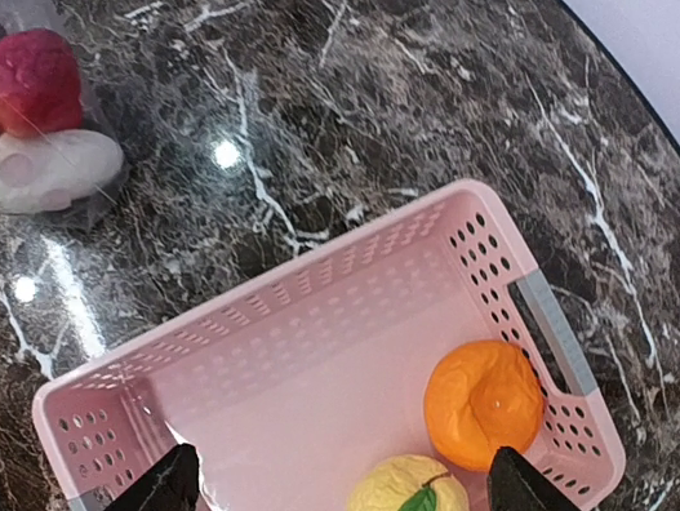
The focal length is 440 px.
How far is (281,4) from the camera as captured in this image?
0.362 metres

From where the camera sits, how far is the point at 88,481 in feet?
0.662

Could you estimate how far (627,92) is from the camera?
0.364 metres

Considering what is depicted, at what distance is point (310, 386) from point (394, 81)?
248mm

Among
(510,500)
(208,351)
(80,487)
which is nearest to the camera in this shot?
(510,500)

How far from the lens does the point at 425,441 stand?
282 millimetres

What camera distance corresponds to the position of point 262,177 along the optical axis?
0.323 meters

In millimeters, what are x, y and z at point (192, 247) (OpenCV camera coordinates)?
(-107, -6, 309)

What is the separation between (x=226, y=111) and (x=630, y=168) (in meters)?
0.362

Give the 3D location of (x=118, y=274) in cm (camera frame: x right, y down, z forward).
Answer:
(-16.6, 1.4, 30.2)

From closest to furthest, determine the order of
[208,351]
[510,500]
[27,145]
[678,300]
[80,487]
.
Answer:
[510,500] < [80,487] < [27,145] < [208,351] < [678,300]

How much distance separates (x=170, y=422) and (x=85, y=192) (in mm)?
175

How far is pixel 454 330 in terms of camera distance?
30.0 cm

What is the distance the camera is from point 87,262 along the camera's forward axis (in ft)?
0.992

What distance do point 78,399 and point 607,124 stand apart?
0.479m

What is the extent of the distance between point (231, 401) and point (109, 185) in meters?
0.193

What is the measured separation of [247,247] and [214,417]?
12.2cm

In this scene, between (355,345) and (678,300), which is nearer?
(355,345)

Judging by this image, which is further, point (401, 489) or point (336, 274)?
point (336, 274)

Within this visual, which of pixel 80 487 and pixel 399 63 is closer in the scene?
pixel 80 487

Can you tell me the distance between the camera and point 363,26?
36.0 cm

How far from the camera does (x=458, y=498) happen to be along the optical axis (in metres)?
0.218

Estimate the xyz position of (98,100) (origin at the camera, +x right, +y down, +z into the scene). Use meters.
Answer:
(-0.213, -0.136, 0.333)
